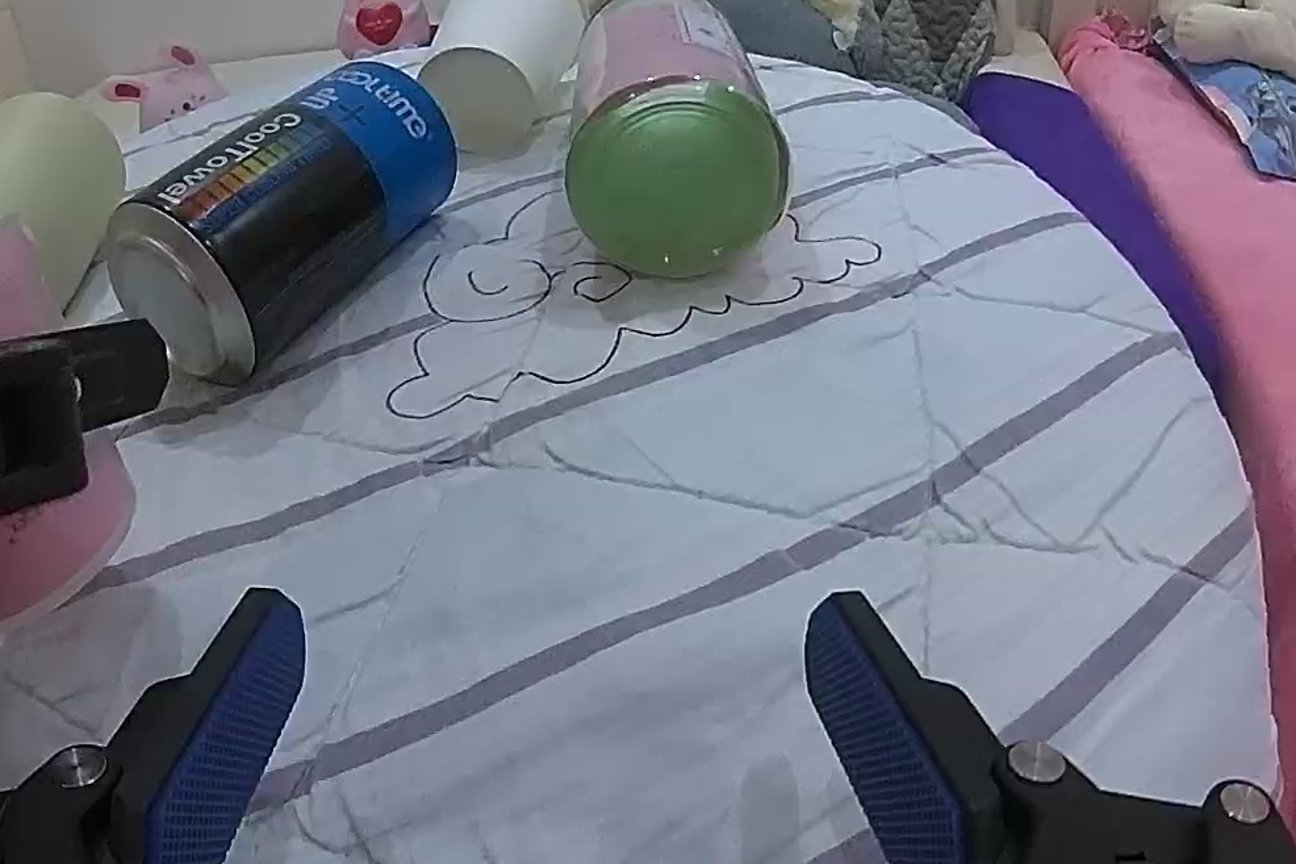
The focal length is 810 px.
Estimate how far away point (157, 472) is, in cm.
20.0
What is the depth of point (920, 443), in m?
0.18
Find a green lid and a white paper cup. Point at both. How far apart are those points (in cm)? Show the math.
Green lid: at (678, 171), depth ~ 21.9 cm
White paper cup: at (496, 65), depth ~ 30.3 cm
Gap across the image ~ 8.9 cm
Depth gap = 30.3 - 21.9 = 8.4 cm
Straight-line distance = sqrt(gap across the image**2 + depth gap**2) = sqrt(8.9**2 + 8.4**2) = 12.2 cm
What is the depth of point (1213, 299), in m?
0.46
